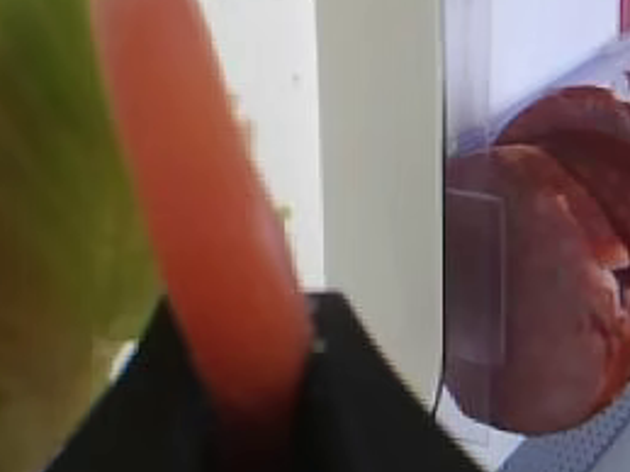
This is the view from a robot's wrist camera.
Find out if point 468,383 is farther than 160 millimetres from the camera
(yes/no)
yes
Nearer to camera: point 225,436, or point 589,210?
point 225,436
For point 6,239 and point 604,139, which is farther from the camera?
point 604,139
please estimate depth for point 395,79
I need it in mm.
236 millimetres
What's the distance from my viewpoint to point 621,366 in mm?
247 millimetres
